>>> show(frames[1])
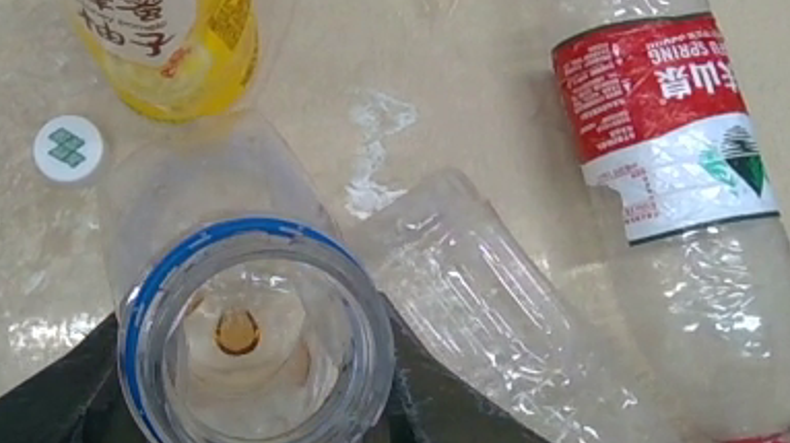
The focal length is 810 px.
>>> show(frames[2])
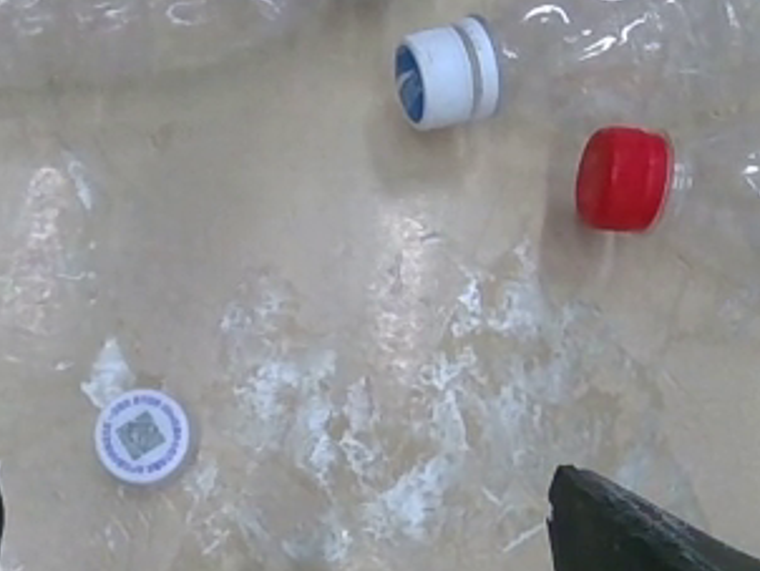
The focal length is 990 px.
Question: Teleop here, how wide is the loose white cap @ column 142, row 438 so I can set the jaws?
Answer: 2.9cm

